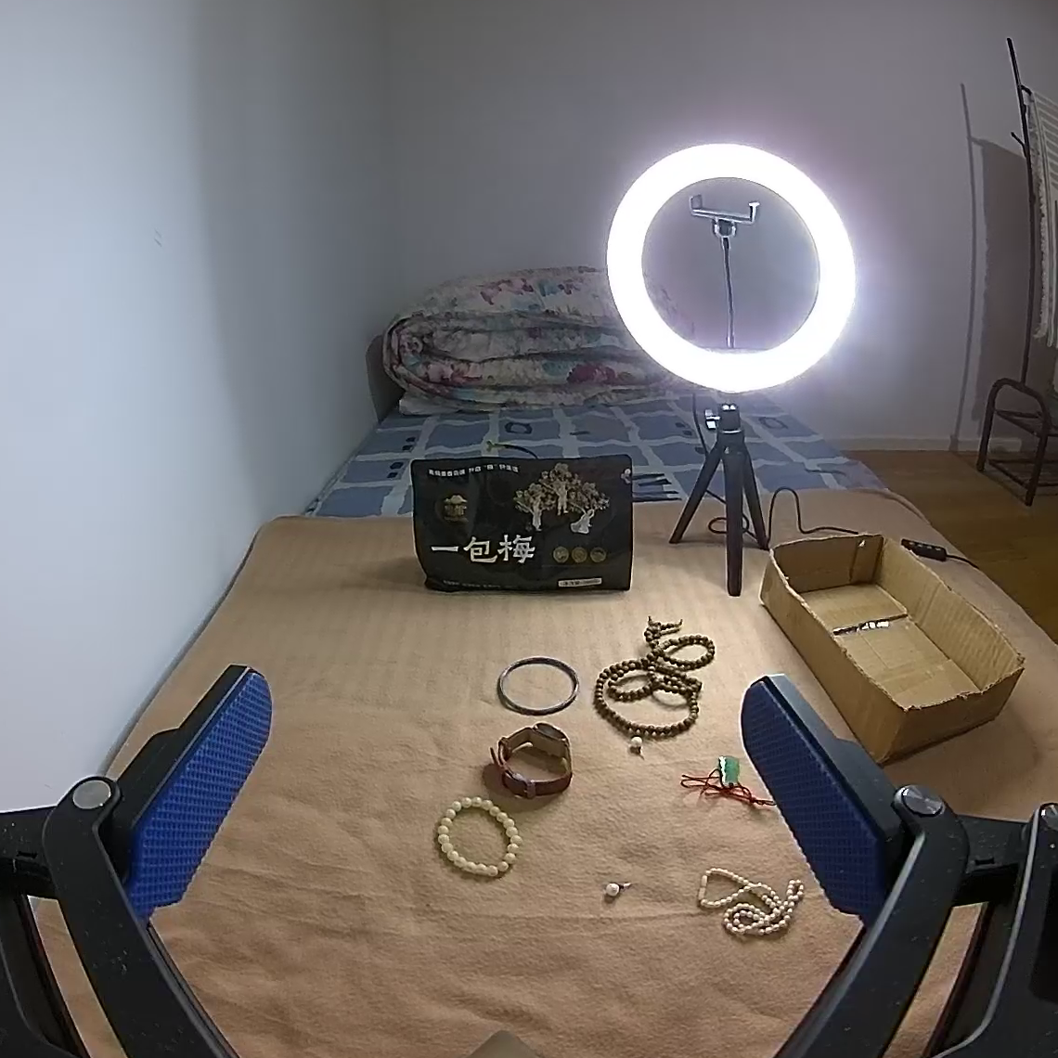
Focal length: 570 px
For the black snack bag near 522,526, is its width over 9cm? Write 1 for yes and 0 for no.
1

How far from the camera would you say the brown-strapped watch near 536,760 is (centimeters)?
That's 41.3cm.

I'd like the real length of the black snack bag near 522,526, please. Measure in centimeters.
23.7cm.

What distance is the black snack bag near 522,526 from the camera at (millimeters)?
Close to 614mm.

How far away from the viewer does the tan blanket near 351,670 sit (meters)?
0.519m from the camera.

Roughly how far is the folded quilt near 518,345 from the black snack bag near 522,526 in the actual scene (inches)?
About 32.1in, straight-line.

